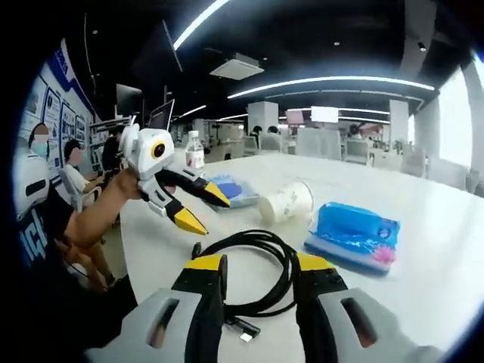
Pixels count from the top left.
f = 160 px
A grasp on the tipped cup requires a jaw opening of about 5 centimeters.
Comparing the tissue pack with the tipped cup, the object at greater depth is the tipped cup.
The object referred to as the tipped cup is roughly 10 centimeters long.
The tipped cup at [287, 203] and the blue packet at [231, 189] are 20 centimeters apart.
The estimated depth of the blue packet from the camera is 42 centimeters.
